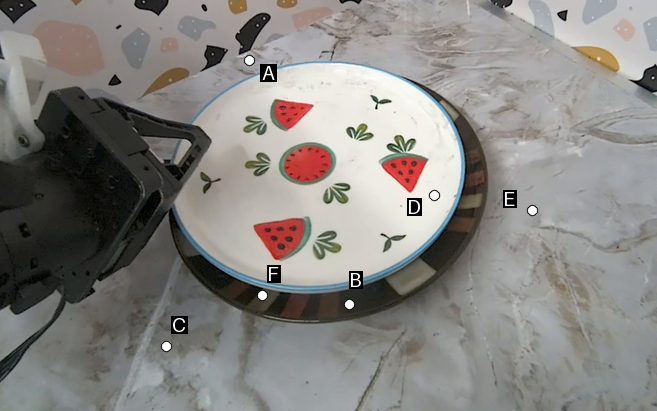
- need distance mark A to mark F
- Best guess: 276 millimetres.
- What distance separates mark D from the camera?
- That's 299 millimetres.
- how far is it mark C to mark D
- approx 188 millimetres
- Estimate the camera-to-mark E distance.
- The depth is 319 millimetres.
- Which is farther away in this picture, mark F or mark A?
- Mark A is further.
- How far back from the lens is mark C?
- I'd estimate 295 millimetres.
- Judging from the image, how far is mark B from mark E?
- 153 millimetres
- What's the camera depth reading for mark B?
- About 265 millimetres from the camera.
